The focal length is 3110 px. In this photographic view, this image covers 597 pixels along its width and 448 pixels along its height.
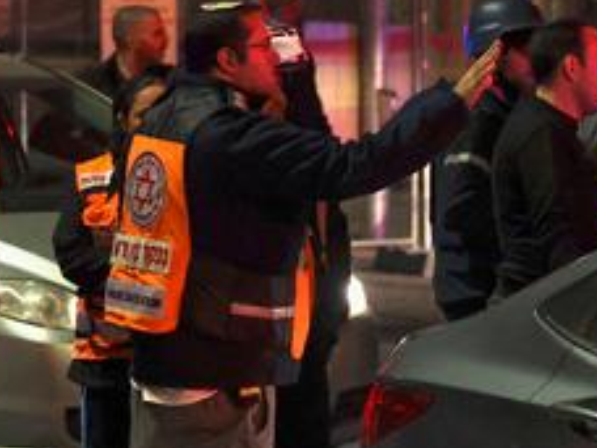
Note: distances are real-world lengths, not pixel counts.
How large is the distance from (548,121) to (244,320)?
6.47ft

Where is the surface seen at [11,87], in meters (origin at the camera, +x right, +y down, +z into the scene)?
(-1.15, -0.55, 12.54)

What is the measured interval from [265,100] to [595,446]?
1712 millimetres

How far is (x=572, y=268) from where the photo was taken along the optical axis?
7132 mm

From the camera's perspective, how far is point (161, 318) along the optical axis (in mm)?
7719

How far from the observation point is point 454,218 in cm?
992

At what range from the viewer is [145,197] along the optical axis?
7.79 m

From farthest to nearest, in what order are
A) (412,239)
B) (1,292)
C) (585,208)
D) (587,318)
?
(412,239) > (1,292) > (585,208) > (587,318)

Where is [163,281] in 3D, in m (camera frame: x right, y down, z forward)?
(-0.33, 0.14, 7.73)

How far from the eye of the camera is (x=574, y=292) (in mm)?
7026

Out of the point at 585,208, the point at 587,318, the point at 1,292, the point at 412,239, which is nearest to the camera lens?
the point at 587,318

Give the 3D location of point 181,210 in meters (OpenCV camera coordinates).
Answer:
(-0.29, -0.03, 7.70)

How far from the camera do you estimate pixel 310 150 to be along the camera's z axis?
7499 mm

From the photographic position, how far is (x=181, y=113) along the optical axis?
7.79 metres

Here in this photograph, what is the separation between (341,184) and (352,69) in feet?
45.6

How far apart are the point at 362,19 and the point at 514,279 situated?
12.4 metres

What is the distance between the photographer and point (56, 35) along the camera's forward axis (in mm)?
29632

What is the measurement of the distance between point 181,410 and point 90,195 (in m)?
1.56

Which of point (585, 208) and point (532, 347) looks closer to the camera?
point (532, 347)

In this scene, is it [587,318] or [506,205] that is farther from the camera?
[506,205]

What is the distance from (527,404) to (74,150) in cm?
603

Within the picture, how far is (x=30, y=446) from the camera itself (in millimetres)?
11021

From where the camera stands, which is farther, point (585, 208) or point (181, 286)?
point (585, 208)
